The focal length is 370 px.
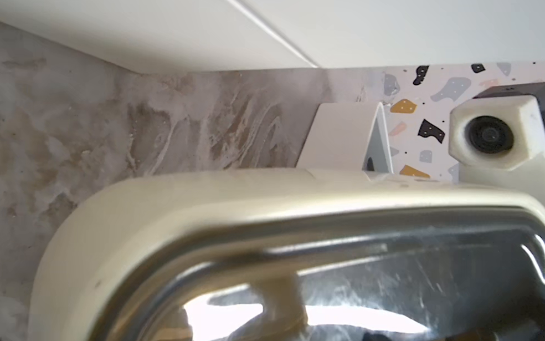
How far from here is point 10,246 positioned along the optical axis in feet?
0.422

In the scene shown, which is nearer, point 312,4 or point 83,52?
point 312,4

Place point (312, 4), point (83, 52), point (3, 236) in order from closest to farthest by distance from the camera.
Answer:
point (312, 4) < point (3, 236) < point (83, 52)

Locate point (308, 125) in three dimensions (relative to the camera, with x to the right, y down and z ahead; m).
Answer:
(0.033, -0.044, 0.402)

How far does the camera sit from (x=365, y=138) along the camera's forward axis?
1.242 ft

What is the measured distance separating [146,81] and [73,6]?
85 mm

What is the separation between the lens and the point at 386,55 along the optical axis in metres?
0.139

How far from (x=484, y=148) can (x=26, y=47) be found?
22.6 centimetres

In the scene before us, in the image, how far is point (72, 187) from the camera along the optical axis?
0.152 meters

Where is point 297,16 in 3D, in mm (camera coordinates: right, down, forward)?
(6, -39, 104)

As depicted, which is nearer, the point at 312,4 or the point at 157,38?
the point at 312,4

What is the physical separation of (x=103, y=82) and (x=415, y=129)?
68.4 centimetres

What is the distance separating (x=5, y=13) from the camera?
0.107m

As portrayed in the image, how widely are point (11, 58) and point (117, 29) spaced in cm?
4.5

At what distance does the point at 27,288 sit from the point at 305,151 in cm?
28.7

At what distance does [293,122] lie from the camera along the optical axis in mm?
370

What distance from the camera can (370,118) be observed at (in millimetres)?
394

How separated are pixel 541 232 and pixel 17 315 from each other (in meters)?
0.221

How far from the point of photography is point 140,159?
0.622 ft

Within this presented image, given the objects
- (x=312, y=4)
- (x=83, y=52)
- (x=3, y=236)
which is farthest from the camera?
(x=83, y=52)

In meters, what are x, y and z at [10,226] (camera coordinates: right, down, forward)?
(-0.101, 0.021, 0.128)

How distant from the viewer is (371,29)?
0.368ft
